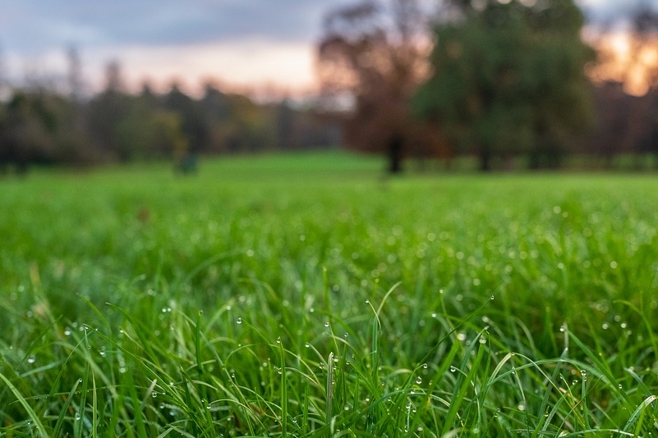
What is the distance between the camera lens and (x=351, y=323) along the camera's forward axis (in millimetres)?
1929

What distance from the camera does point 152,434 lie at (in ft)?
4.29

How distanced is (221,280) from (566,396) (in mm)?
1735

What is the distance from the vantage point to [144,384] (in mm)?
1377

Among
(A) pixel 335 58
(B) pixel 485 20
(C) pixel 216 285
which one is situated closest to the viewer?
(C) pixel 216 285

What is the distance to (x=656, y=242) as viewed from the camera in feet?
7.50

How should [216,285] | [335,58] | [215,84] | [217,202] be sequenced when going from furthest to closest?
1. [215,84]
2. [335,58]
3. [217,202]
4. [216,285]

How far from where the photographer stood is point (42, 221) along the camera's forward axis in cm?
530

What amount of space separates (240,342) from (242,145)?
76.7 meters

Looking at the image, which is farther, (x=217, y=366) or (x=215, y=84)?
(x=215, y=84)

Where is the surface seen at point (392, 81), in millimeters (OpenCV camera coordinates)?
(3867, -8292, 38243)

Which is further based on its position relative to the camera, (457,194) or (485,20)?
(485,20)

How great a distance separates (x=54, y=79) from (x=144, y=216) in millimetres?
57740

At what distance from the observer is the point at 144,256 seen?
2.66m

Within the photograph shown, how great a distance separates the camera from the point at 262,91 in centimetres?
7882

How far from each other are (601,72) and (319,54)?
67.1 ft

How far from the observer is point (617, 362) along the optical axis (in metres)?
1.60

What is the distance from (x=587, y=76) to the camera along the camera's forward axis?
101ft

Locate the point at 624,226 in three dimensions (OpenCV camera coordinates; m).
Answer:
(1.68, 0.05, 3.49)

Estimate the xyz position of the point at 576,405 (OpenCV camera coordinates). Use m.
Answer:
(0.48, 0.36, 1.18)

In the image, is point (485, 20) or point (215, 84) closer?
point (485, 20)

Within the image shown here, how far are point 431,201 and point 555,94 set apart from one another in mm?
24984

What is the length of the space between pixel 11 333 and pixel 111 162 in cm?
5896
